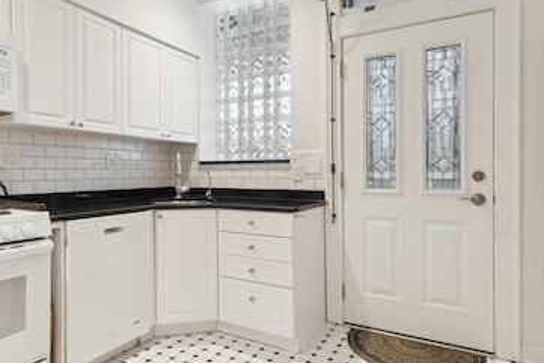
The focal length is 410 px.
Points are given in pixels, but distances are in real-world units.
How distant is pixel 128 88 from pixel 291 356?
2.11 m

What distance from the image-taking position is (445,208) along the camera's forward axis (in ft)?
9.24

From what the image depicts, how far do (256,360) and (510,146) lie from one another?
1.99 m

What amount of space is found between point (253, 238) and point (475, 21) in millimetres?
1941

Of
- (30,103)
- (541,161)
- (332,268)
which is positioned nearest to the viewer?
(30,103)

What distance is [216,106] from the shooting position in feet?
12.2

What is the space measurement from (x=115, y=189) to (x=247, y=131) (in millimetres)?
1240

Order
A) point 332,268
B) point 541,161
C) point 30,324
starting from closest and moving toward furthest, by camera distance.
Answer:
point 30,324 → point 541,161 → point 332,268

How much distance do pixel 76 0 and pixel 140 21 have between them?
1.90ft

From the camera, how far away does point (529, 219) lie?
104 inches

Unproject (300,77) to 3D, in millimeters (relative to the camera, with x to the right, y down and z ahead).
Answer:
(199, -813, 3224)

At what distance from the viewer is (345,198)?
10.1 feet

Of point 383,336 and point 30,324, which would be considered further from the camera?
point 383,336

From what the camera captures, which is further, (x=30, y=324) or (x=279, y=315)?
(x=279, y=315)

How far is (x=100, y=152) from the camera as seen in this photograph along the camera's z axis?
295 cm

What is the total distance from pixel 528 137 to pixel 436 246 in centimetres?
83

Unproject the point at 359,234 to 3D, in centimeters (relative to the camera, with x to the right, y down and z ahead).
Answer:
(60, 38, 304)

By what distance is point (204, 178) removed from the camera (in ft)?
11.8

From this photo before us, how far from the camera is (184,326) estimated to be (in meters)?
2.78

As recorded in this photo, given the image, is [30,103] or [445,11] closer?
[30,103]

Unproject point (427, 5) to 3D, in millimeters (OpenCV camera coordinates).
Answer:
(991, -1160, 2833)

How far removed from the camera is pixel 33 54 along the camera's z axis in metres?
2.13

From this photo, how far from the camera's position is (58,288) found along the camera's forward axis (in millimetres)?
1989
